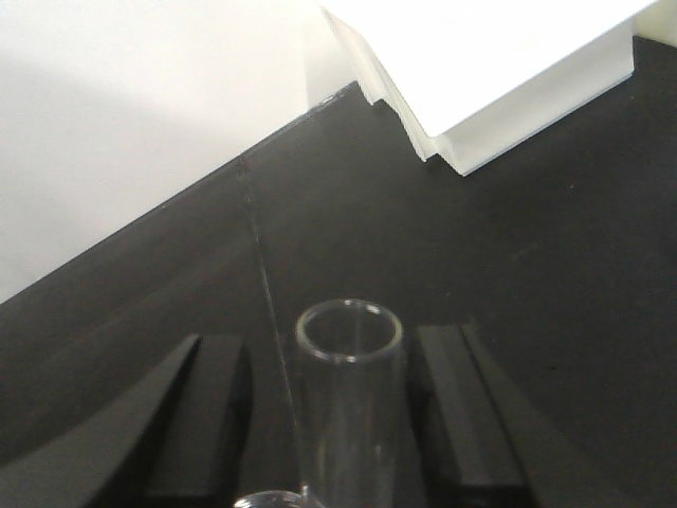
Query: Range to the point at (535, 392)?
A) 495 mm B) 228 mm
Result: B)
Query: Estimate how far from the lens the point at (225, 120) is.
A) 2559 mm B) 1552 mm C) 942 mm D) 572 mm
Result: D)
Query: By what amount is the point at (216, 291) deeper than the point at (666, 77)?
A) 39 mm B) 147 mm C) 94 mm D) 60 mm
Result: C)
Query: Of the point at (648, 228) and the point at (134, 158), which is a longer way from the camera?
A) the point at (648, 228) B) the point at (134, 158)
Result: B)
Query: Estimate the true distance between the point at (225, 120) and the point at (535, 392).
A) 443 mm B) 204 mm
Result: A)
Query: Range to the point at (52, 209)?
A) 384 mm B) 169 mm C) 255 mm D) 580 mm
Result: D)
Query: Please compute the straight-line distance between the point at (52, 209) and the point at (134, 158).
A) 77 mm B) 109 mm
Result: B)
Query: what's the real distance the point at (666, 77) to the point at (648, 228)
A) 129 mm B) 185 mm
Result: A)
